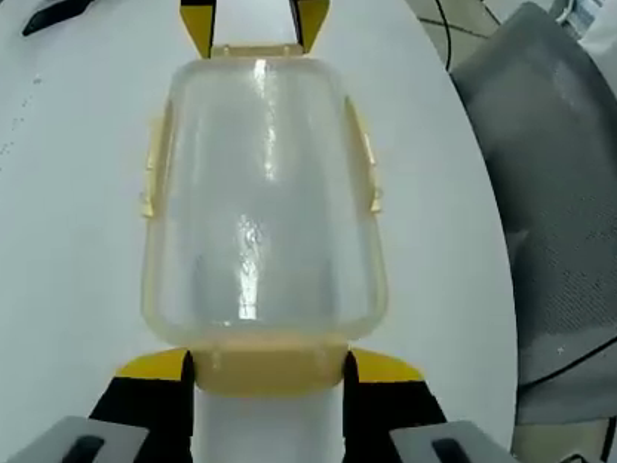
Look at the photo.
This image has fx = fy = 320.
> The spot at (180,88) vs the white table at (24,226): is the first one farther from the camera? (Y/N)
N
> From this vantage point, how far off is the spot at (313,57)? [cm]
34.4 cm
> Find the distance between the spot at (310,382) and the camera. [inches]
4.4 in
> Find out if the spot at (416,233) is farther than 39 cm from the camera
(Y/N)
N
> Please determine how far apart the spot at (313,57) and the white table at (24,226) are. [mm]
392 mm
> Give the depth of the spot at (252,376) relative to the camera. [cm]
11.0 cm
